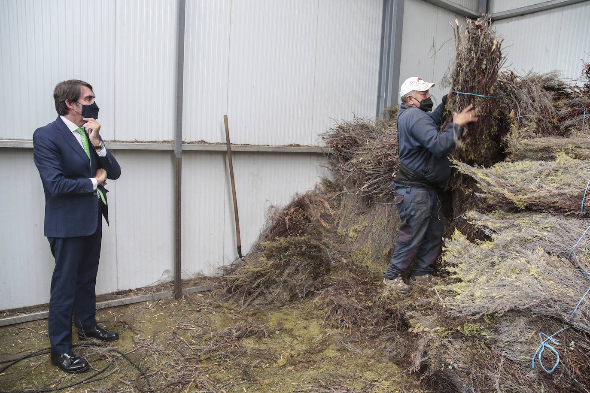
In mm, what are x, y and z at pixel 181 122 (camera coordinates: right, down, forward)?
(-1151, -749, 4051)

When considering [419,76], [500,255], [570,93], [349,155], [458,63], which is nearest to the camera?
[500,255]

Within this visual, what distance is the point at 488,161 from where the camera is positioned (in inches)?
142

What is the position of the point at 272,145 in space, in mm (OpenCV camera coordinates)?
(-271, -616, 4785)

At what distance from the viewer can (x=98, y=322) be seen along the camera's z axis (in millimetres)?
3609

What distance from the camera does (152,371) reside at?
294 cm

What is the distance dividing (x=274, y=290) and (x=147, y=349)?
1.34 m

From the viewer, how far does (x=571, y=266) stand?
2299mm

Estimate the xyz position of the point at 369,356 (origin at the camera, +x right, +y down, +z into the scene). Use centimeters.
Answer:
(60, 128, 318)

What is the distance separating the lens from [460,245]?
2959 millimetres

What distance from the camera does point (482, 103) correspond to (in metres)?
3.27

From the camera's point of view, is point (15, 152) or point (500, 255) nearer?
point (500, 255)

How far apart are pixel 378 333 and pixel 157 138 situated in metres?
2.81

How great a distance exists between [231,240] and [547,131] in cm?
338

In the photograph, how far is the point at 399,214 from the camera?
378cm

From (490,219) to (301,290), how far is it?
2.04m

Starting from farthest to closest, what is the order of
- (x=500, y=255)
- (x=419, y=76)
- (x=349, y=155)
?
(x=419, y=76)
(x=349, y=155)
(x=500, y=255)

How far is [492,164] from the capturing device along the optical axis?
368cm

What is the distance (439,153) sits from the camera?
3.24 meters

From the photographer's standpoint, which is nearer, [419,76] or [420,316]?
[420,316]

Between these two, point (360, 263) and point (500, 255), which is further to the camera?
point (360, 263)

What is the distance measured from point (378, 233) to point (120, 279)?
107 inches

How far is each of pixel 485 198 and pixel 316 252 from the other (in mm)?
1774
